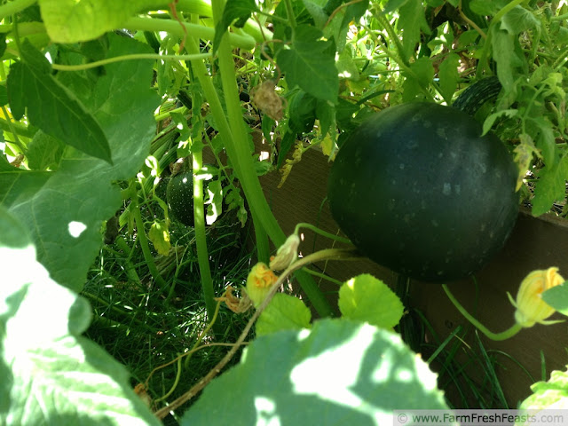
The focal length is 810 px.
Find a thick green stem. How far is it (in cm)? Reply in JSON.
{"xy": [202, 236], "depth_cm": 128.0}
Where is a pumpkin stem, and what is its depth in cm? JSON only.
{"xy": [478, 324], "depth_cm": 82.6}
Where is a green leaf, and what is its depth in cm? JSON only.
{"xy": [52, 105], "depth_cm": 76.7}
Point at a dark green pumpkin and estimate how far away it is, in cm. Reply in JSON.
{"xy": [425, 192], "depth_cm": 89.2}
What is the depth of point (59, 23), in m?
0.684
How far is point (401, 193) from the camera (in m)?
0.901
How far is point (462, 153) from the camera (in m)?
0.894
